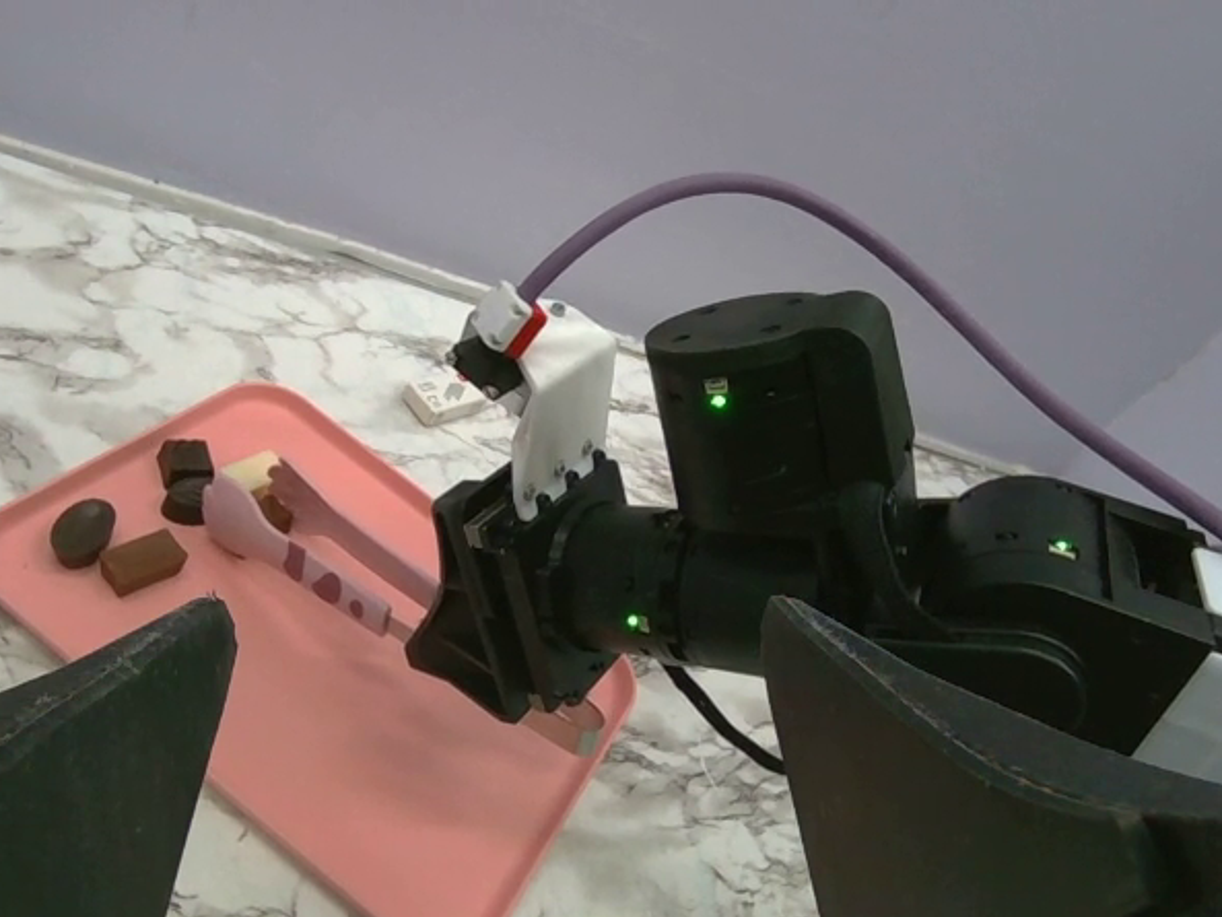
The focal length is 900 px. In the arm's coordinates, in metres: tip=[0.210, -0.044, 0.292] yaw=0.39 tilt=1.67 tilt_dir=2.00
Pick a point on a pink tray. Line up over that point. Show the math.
Pink tray: pixel (411, 794)
Going straight down, the gripper lands: below the picture
Gap right in the picture ≈ 0.068 m
Gap up in the picture ≈ 0.120 m
Picture right, in the arm's axes = (cos(yaw), sin(yaw)) = (cos(0.39), sin(0.39)) = (0.925, 0.380)
Picture up, in the arm's axes = (-sin(yaw), cos(yaw)) = (-0.380, 0.925)
Move = gap right × picture right + gap up × picture up = 0.068 × (0.925, 0.380) + 0.120 × (-0.380, 0.925) = (0.017, 0.137) m
Target = tip + move = (0.210, -0.044) + (0.017, 0.137) = (0.227, 0.093) m
Distance to move = √(0.017² + 0.137²) = 0.138 m
Lined up to begin with (within 0.02 m)? 0.138 ≥ 0.02, so no
